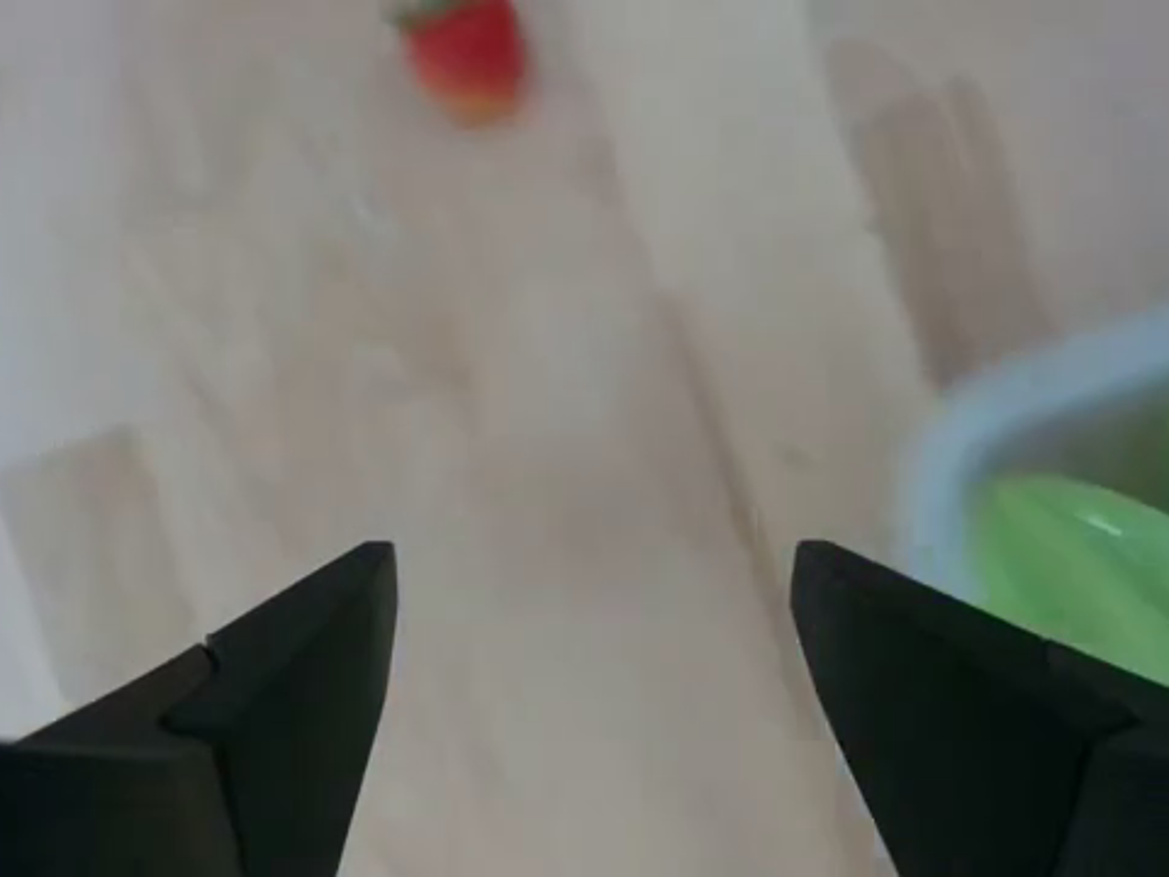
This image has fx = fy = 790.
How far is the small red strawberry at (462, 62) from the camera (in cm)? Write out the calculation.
Actual size ≈ 2.6 cm
Edges: (410, 62), (527, 62)
Size in the image = 527 − 410 = 117 px
Distance = focal length × actual size ÷ size in the image = 790 × 2.6 ÷ 117 = 17.6 cm
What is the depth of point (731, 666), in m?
0.181
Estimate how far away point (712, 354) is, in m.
0.177
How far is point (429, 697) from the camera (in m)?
0.197
